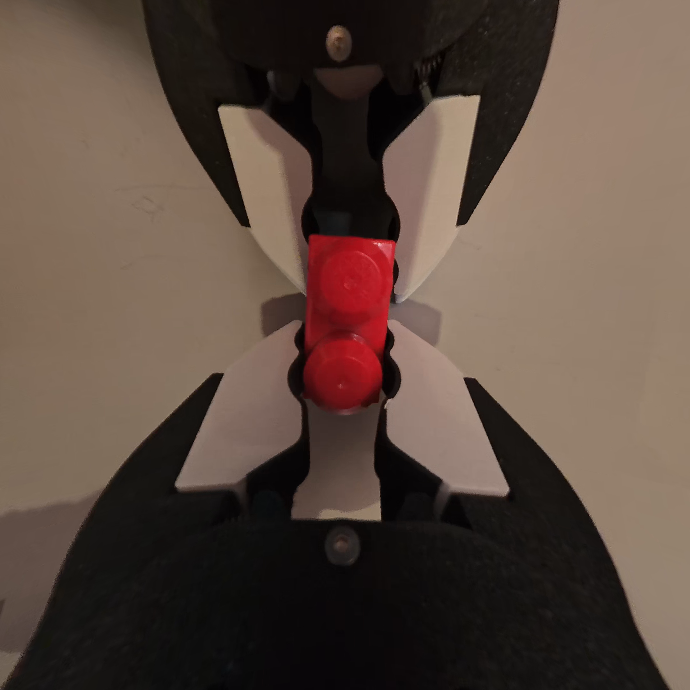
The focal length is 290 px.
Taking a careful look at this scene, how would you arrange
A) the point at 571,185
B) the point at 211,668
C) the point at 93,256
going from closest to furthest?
1. the point at 211,668
2. the point at 571,185
3. the point at 93,256

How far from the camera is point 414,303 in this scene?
165 millimetres

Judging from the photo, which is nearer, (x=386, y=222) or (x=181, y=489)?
(x=181, y=489)

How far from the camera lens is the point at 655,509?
17.7 cm

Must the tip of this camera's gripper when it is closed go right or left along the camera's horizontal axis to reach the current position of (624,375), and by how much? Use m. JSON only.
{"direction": "right", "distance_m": 0.158}

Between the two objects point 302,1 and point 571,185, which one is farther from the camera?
point 571,185

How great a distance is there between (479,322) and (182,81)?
16.0cm

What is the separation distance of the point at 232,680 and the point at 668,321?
0.232 meters

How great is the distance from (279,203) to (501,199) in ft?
0.389

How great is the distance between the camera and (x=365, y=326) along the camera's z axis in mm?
109

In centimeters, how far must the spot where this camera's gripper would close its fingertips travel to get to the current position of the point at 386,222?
6.4

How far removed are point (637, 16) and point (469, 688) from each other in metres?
0.250

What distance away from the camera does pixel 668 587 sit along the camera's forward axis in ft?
0.608

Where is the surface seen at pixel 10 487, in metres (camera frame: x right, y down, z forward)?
(-0.238, 0.102, 0.206)

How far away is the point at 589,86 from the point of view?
14.1cm

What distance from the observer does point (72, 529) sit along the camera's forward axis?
0.687 feet

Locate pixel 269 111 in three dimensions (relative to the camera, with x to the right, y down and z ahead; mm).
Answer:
(-22, -68, 84)

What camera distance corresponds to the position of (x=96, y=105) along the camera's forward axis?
157 millimetres

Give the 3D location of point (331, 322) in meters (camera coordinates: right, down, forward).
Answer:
(-0.005, -0.008, 0.110)

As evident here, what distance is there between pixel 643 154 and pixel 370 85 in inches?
5.85

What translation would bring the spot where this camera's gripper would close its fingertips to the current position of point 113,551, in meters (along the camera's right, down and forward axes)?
(-0.041, 0.046, -0.093)

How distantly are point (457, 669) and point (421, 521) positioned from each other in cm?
2.0

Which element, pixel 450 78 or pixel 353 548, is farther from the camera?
pixel 450 78

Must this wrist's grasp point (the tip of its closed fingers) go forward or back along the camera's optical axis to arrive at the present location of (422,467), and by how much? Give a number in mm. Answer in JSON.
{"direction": "back", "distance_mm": 78}

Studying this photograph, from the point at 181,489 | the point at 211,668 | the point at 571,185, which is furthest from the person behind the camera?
the point at 571,185

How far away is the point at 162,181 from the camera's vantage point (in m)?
0.162

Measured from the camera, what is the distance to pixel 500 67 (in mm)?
72
